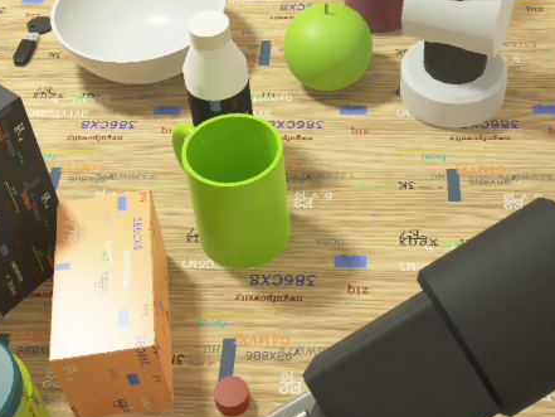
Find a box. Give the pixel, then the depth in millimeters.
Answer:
[111,306], 585 millimeters

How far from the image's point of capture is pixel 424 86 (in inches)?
29.61

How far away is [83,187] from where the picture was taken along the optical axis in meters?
0.75

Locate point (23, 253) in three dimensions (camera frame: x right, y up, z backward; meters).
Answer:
(-0.179, -0.032, -0.661)

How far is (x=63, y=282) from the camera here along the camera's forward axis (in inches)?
23.62

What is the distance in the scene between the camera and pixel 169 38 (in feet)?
2.84

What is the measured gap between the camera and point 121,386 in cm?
59.3

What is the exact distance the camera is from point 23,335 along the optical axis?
0.67 m

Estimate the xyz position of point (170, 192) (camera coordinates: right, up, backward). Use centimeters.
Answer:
(-8.5, 1.3, -74.4)

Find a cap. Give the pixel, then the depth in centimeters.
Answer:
(232, 396), 60.7 centimeters

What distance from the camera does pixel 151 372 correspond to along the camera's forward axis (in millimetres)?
585

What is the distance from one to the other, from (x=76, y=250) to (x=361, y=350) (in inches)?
11.85

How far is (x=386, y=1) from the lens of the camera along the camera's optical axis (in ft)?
2.69
